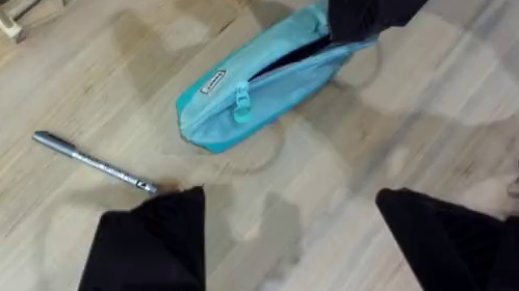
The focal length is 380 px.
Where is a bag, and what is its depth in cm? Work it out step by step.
Pixel: (277, 70)
Opposite edges: (182, 134), (329, 34)
Size in the image = sqrt((329 - 182)**2 + (134 - 34)**2) = 178 px
Actual size ~ 18.0 cm
Distance from the camera = focal length * actual size / size in the image = 380 * 18.0 / 178 = 38.4 cm
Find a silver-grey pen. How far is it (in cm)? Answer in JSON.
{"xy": [57, 143], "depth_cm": 39.6}
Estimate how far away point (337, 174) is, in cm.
44.4
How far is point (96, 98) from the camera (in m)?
0.42
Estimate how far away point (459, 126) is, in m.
0.47
